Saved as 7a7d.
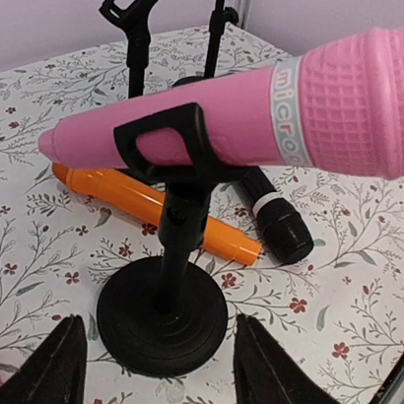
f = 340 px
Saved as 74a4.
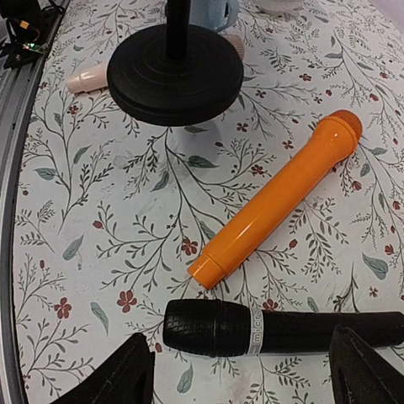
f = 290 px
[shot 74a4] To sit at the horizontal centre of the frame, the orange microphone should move left.
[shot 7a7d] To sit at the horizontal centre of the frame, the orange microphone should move right.
